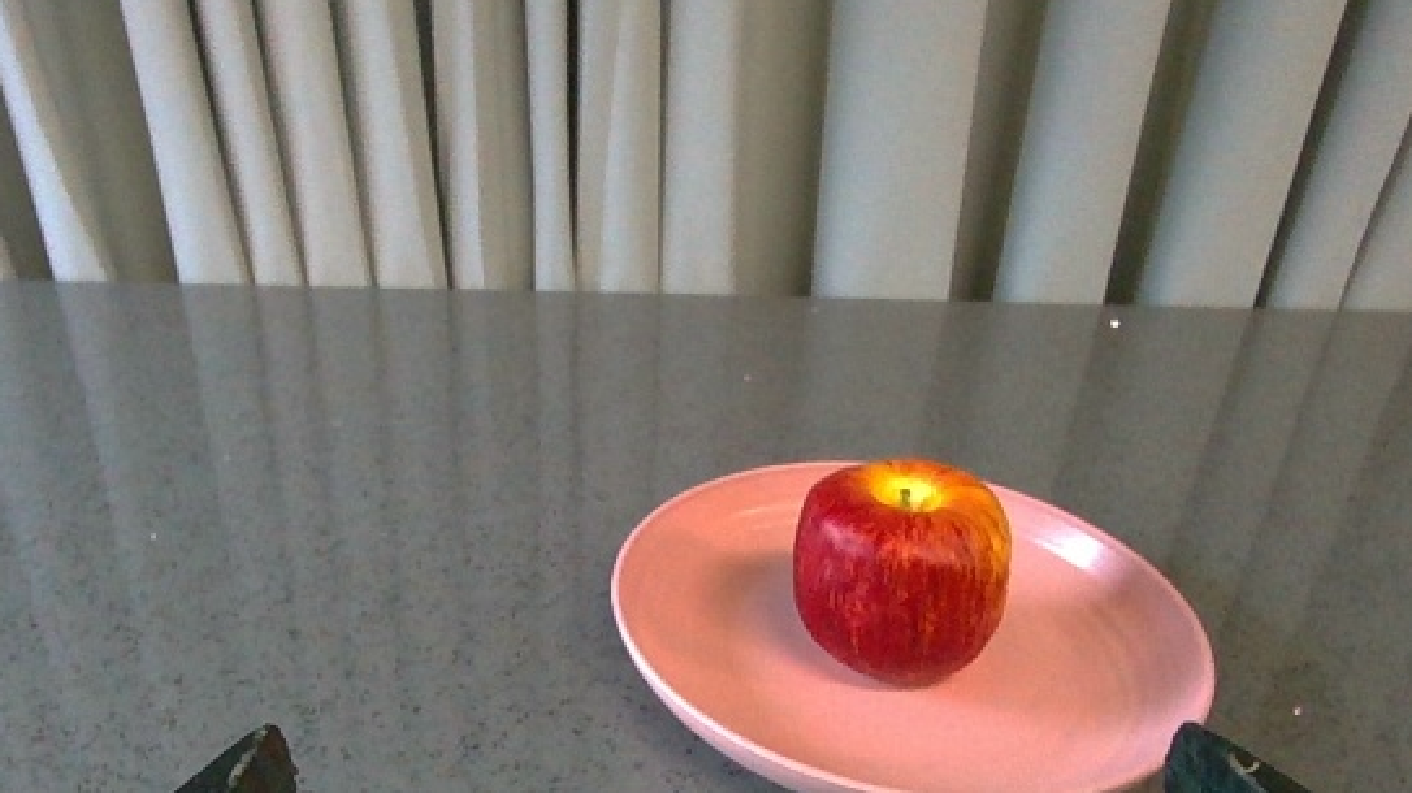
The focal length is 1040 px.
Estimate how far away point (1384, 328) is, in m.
0.696
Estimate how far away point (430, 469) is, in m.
0.495
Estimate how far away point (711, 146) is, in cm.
67.7
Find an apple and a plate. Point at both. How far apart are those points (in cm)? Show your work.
Apple: at (906, 539), depth ~ 31.1 cm
Plate: at (1062, 716), depth ~ 33.3 cm
Offset across the image ~ 8.1 cm
Depth offset = 33.3 - 31.1 = 2.2 cm
Total distance = sqrt(offset across the image**2 + depth offset**2) = sqrt(8.1**2 + 2.2**2) = 8.4 cm
